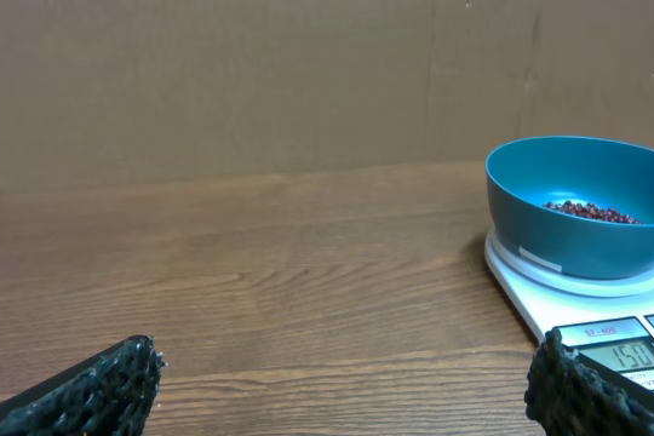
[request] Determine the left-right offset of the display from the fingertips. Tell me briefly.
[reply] About 186 millimetres to the right, I think.
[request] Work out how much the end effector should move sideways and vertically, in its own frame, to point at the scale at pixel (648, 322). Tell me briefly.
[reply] You'd move 220 millimetres to the right and 123 millimetres down.
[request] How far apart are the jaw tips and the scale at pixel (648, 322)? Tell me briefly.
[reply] 296 millimetres.
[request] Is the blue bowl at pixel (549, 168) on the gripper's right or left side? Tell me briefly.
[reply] Right, as far as I can tell.
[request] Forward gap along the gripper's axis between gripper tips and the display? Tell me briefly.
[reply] Roughly 128 millimetres.
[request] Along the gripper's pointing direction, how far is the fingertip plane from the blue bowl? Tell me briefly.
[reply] 312 millimetres forward.
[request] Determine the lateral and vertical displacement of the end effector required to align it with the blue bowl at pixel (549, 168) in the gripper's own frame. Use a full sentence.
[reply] Move the gripper 203 millimetres to the right and 58 millimetres down.
